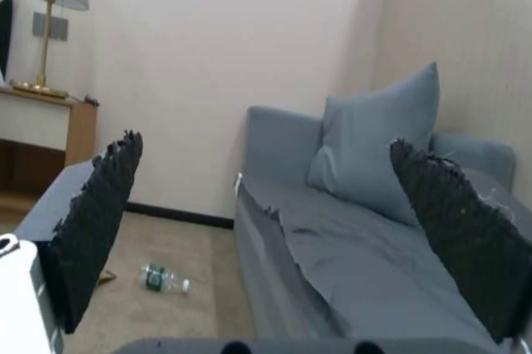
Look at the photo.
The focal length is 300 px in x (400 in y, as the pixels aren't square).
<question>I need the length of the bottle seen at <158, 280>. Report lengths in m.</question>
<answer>approximately 0.178 m</answer>
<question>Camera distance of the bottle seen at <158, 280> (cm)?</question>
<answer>approximately 105.8 cm</answer>
